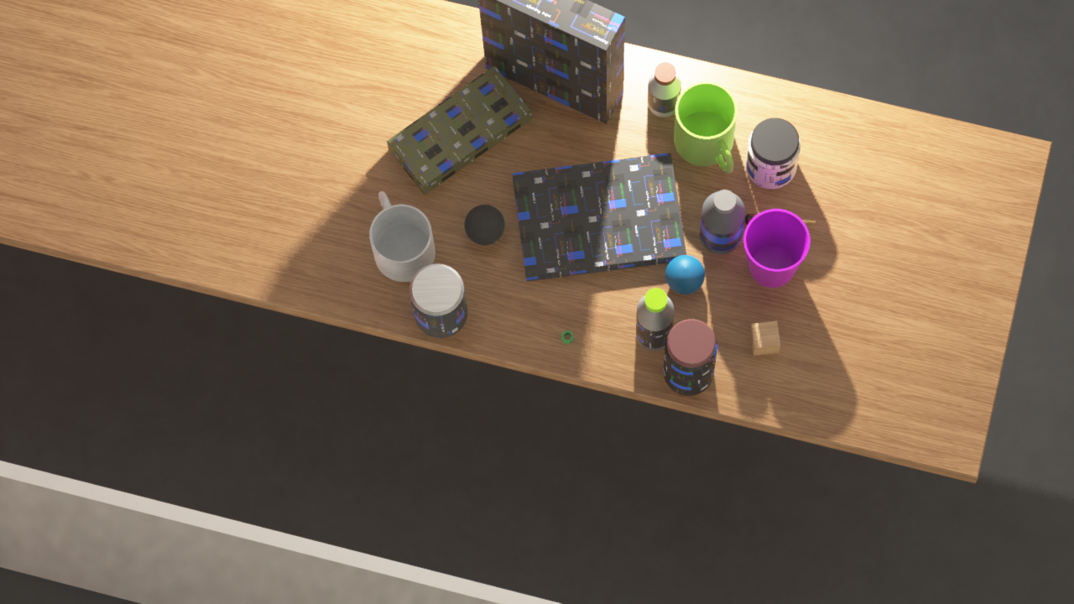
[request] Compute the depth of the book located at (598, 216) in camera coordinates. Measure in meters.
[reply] 3.83m.
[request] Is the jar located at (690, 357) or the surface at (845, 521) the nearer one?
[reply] The jar located at (690, 357).
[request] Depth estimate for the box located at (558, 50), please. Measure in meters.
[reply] 3.72m.
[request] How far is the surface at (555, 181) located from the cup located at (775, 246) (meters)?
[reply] 0.32m.
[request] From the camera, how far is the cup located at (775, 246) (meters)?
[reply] 3.82m.
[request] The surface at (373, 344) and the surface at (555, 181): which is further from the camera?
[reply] The surface at (373, 344).
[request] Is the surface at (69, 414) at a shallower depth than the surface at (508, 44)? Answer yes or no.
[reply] No.
